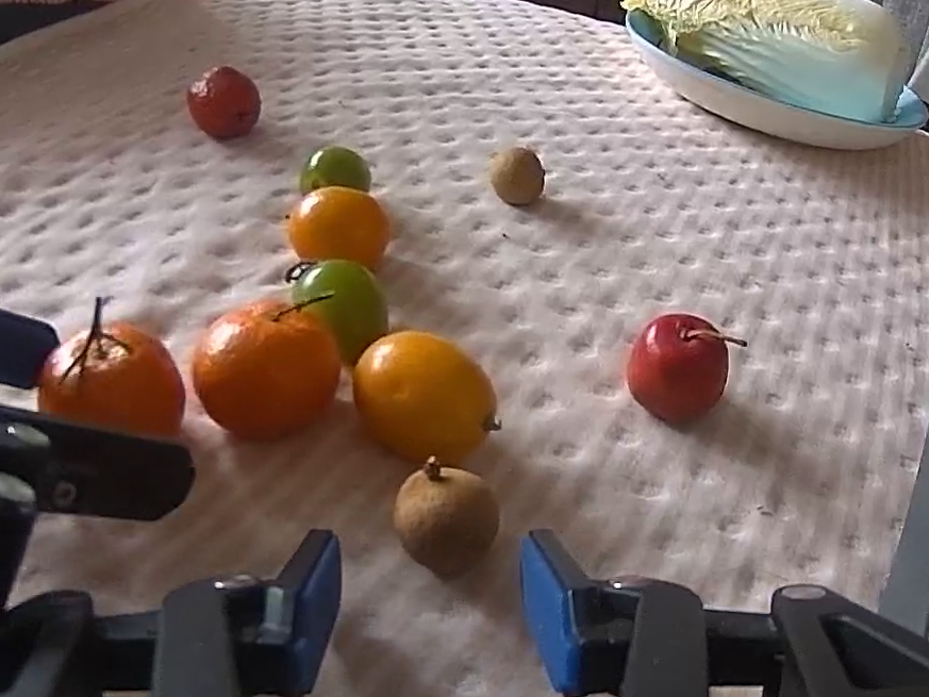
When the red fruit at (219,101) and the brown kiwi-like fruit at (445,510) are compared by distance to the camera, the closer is the brown kiwi-like fruit.
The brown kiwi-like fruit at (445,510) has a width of 0.024 m.
